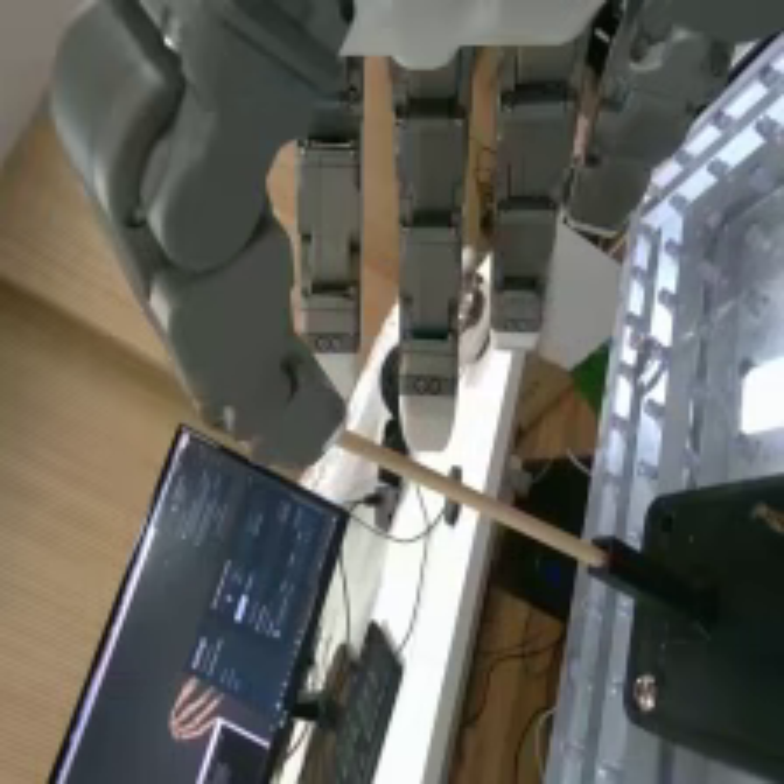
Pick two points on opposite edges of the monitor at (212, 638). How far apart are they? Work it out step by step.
Physical span ≈ 32.6 cm
Opposite edges: (118, 604), (305, 673)
Apparent span = √((305 − 118)² + (673 − 604)²) = 199 px
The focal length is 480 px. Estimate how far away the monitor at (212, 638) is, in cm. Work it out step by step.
Distance from the camera = focal length × physical span / apparent span = 480 × 32.6 / 199 = 78.6 cm
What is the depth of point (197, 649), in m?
0.798
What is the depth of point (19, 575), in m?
2.176
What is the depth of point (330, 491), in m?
0.915
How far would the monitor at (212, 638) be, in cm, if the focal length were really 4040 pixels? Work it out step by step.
Distance from the camera = focal length × physical span / apparent span = 4040 × 32.6 / 199 = 661.8 cm
